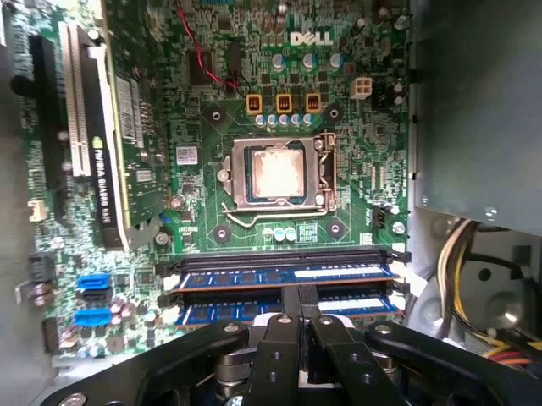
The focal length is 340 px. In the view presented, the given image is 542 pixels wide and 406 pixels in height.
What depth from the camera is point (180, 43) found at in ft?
0.67

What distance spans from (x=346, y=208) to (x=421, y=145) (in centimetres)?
6.5

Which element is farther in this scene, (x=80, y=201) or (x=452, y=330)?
(x=452, y=330)

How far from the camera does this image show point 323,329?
0.11m

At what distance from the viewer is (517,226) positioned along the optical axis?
14.3cm

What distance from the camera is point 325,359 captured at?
0.10 m

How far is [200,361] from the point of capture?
0.10 metres

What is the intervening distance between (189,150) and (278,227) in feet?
0.25

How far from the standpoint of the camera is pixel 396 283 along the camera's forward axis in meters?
0.21

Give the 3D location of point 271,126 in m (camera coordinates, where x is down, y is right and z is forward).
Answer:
(-0.051, 0.000, 0.212)

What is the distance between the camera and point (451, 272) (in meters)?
0.23

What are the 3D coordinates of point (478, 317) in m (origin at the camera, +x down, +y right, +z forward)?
(0.084, 0.156, 0.249)

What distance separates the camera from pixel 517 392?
75mm

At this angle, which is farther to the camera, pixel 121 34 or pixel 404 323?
pixel 404 323

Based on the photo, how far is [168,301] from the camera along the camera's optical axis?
20.4 cm

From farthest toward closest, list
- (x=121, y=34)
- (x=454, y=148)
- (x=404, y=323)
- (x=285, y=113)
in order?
(x=404, y=323) → (x=285, y=113) → (x=454, y=148) → (x=121, y=34)

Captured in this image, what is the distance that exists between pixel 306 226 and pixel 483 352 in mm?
145

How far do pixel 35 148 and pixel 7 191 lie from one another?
32mm

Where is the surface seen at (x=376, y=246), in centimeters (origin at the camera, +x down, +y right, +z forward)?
(2.7, 7.1, 22.6)

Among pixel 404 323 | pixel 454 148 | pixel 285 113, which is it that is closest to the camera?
pixel 454 148

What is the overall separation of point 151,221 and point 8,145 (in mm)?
101

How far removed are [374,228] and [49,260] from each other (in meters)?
0.21

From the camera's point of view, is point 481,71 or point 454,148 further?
point 454,148
